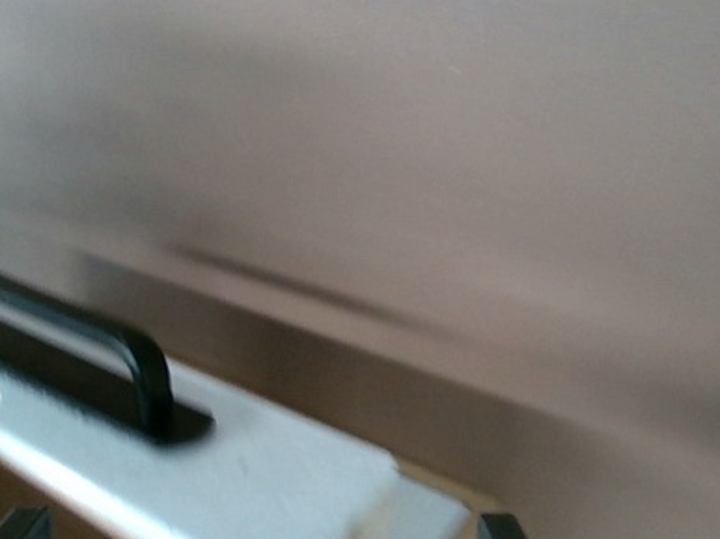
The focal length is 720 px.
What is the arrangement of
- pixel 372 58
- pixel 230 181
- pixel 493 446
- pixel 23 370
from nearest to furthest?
pixel 23 370, pixel 372 58, pixel 493 446, pixel 230 181

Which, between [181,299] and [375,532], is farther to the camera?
[181,299]

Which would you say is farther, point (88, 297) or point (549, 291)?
point (88, 297)

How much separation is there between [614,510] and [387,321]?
143mm

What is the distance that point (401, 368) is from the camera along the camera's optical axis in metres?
0.392

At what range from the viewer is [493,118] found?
1.066 ft

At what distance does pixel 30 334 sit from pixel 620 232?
25.9 centimetres

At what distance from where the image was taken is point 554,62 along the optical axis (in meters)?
0.305

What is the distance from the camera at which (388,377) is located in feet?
1.306

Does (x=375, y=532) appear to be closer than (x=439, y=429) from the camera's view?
Yes

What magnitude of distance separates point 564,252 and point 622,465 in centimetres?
10.5

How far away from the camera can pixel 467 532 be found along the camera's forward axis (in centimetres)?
35.6

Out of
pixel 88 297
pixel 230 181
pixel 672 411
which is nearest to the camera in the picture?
pixel 672 411

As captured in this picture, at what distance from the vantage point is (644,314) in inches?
12.47

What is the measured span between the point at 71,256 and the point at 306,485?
34.3 cm

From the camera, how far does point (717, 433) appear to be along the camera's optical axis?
12.44 inches

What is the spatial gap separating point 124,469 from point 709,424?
0.792 ft

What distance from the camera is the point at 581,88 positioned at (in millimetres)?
303

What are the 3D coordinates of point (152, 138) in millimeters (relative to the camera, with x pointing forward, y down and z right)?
(440, -81, -129)

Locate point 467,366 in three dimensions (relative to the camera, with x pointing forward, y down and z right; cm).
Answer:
(37.1, 4.9, 5.4)

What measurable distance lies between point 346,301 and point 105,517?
19.3cm

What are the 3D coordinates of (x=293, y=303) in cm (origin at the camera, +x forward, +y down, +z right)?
(41.8, 1.9, -3.9)

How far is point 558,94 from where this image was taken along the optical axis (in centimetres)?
30.8
